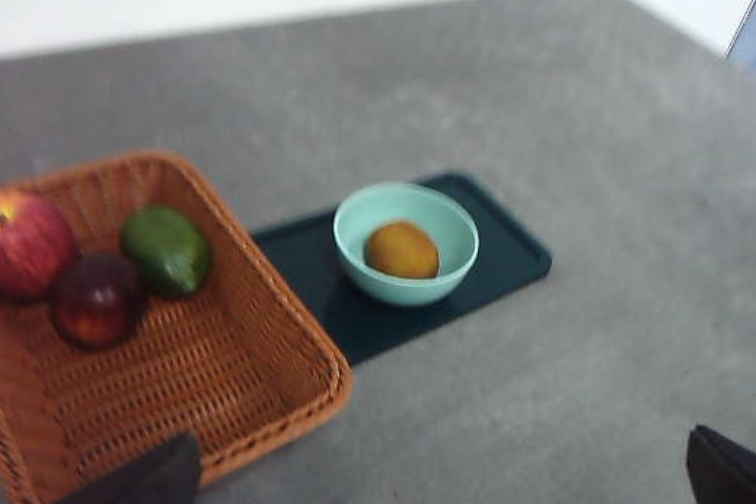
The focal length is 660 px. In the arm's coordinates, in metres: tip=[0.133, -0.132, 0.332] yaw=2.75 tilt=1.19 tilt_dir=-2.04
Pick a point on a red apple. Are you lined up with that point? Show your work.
Red apple: pixel (22, 243)
Spot straight below the gripper: below the image
Error right in the image ~ -0.250 m
Error up in the image ~ 0.279 m
Image right, in the arm's axes = (cos(yaw), sin(yaw)) = (cos(2.75), sin(2.75)) = (-0.924, 0.382)
Image up, in the arm's axes = (-sin(yaw), cos(yaw)) = (-0.382, -0.924)
Move = error right * image right + error up * image up = -0.250 * (-0.924, 0.382) + 0.279 * (-0.382, -0.924) = (0.124, -0.353) m
Goal = tip + move = (0.133, -0.132) + (0.124, -0.353) = (0.257, -0.485) m
Distance to move = sqrt(0.124**2 + (-0.353)**2) = 0.374 m
Lined up (within 0.02 m)? 0.374 >= 0.02, so no
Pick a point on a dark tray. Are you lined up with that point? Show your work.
Dark tray: pixel (366, 325)
Spot straight below the gripper: below the image
Error right in the image ~ -0.016 m
Error up in the image ~ 0.307 m
Image right, in the arm's axes = (cos(yaw), sin(yaw)) = (cos(2.75), sin(2.75)) = (-0.924, 0.382)
Image up, in the arm's axes = (-sin(yaw), cos(yaw)) = (-0.382, -0.924)
Move = error right * image right + error up * image up = -0.016 * (-0.924, 0.382) + 0.307 * (-0.382, -0.924) = (-0.102, -0.290) m
Goal = tip + move = (0.133, -0.132) + (-0.102, -0.290) = (0.031, -0.422) m
Distance to move = sqrt((-0.102)**2 + (-0.290)**2) = 0.307 m
Lined up (within 0.02 m)? 0.307 >= 0.02, so no
